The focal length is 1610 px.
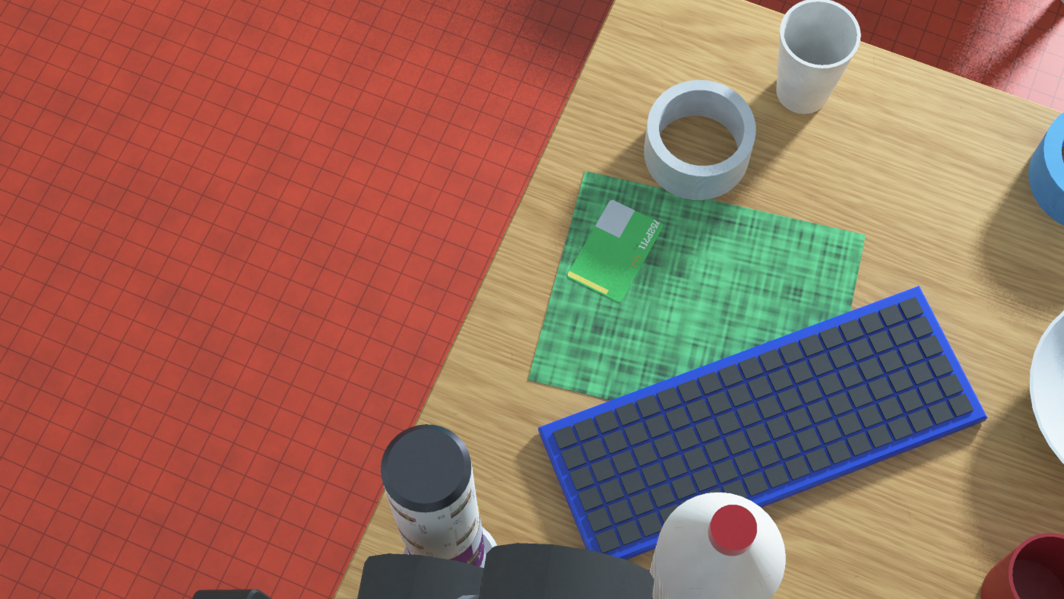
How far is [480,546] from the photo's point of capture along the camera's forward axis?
3.616 ft

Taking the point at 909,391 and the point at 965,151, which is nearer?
the point at 909,391

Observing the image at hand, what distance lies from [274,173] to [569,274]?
2.704 feet

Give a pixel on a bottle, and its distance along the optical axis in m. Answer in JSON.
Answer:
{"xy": [718, 551], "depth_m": 1.033}

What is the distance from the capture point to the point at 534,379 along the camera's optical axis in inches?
54.68

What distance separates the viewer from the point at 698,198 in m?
1.45

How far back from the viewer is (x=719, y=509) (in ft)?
3.37

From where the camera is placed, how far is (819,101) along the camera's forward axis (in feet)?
4.80

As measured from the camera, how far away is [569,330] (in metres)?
1.41

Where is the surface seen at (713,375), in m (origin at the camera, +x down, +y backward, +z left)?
(0.065, -1.373, -0.155)

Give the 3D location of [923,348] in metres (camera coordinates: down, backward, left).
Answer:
(0.042, -1.381, -0.336)

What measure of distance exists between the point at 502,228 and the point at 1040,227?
2.733ft

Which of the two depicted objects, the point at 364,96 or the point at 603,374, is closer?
the point at 603,374

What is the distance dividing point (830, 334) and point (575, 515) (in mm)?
272

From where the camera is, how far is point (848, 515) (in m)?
1.34

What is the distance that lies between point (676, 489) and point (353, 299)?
83.4 centimetres

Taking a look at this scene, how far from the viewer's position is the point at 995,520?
134.2 cm

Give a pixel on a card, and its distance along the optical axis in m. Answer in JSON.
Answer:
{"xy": [615, 251], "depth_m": 1.433}

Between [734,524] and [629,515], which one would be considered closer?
[734,524]
